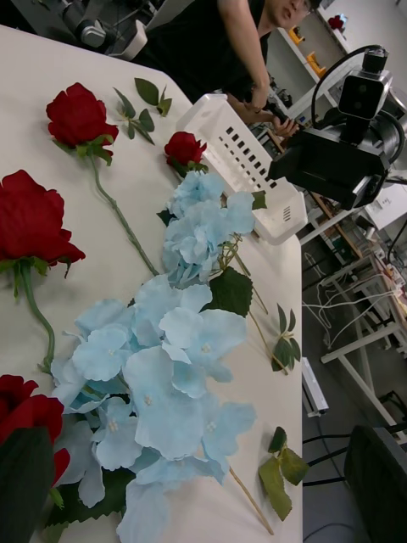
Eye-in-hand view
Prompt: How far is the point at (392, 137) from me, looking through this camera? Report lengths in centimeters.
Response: The point at (392, 137) is at a depth of 39.3 cm.

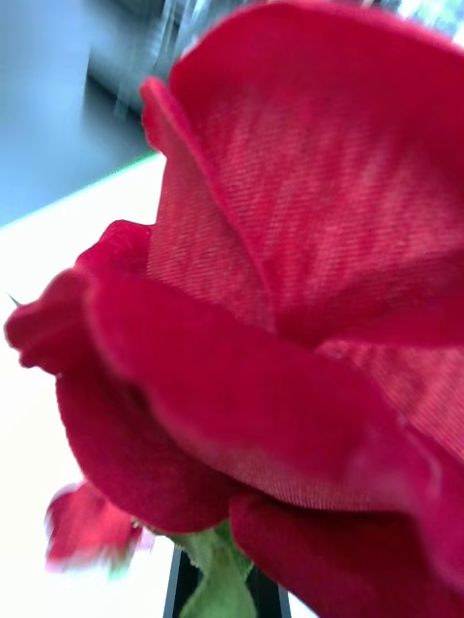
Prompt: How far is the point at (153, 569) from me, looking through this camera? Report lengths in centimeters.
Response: The point at (153, 569) is at a depth of 32.9 cm.

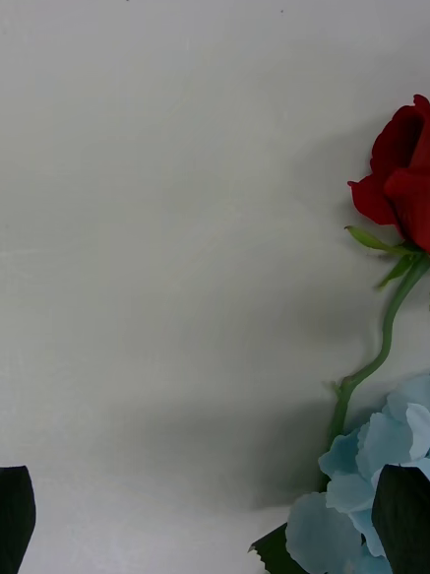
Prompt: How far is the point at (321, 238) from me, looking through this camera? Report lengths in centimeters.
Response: The point at (321, 238) is at a depth of 18.4 cm.

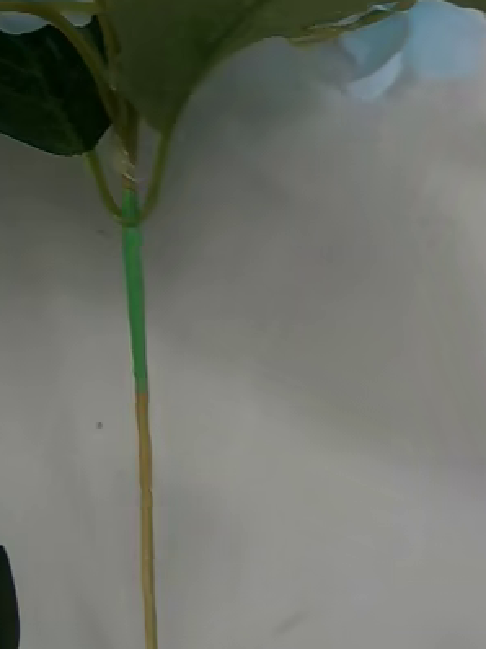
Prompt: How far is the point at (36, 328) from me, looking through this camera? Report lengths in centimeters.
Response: The point at (36, 328) is at a depth of 16.8 cm.

